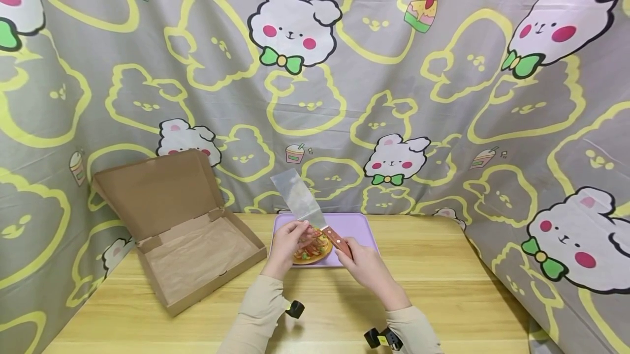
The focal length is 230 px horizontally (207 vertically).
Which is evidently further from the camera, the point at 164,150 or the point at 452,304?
the point at 164,150

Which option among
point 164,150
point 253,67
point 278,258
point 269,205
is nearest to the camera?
point 278,258

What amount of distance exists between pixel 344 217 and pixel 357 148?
26.8 centimetres

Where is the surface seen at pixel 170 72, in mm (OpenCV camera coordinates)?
(-335, -273, 531)

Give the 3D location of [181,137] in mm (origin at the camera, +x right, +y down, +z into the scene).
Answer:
(-372, -125, 640)

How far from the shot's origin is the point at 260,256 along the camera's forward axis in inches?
23.49

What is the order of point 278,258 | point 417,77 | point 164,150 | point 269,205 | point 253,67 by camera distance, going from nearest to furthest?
1. point 278,258
2. point 253,67
3. point 417,77
4. point 164,150
5. point 269,205

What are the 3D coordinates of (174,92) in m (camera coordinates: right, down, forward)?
(-0.348, -0.234, 0.565)

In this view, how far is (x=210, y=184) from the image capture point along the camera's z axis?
0.722 metres

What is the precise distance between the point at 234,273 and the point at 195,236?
21.0 centimetres

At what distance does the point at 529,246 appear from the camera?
46.3 cm

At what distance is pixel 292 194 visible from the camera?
564 millimetres

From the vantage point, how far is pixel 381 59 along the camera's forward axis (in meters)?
0.533

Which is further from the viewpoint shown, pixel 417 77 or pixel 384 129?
pixel 384 129

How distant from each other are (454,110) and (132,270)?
3.147 ft

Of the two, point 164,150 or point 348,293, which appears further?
point 164,150

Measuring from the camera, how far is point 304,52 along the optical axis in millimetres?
535

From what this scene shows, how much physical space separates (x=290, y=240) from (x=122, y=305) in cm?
40.6

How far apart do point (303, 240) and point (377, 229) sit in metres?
0.309

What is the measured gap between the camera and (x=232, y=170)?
681mm

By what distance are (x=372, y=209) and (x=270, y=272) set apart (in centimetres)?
46.1

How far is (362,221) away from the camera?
754mm

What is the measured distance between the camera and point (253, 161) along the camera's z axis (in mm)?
677
